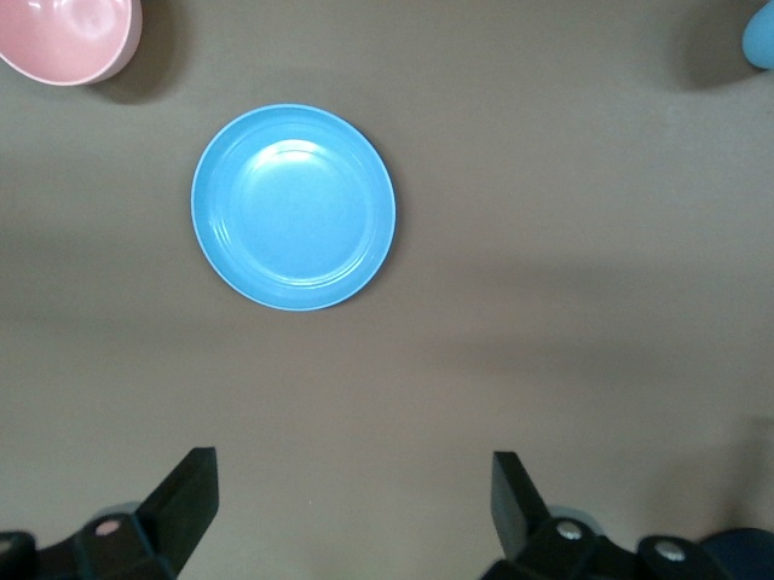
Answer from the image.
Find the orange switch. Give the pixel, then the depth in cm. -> I can't see the orange switch here.
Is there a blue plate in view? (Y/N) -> Y
